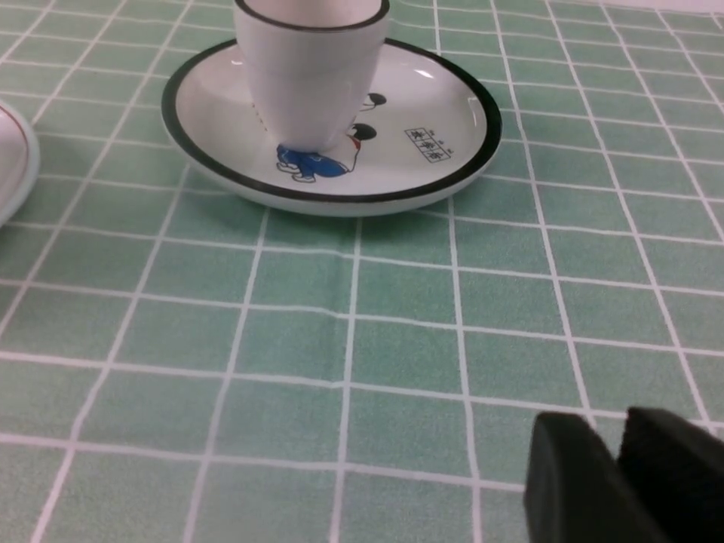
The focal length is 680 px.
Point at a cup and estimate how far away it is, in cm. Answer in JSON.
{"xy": [308, 40], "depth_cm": 31.5}
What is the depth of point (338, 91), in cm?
34.4
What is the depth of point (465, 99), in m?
0.408
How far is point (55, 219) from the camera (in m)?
0.333
